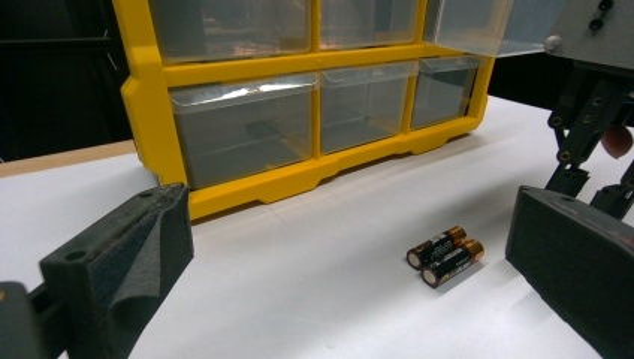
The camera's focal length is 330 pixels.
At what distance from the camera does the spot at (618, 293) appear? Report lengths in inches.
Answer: 2.4 inches
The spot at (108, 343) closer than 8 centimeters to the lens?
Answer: Yes
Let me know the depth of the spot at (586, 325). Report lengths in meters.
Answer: 0.068 meters
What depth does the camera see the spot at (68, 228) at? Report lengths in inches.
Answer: 10.1 inches
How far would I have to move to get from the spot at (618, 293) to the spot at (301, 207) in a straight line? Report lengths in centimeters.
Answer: 23.7 centimeters
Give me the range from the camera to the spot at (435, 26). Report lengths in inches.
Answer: 12.5 inches
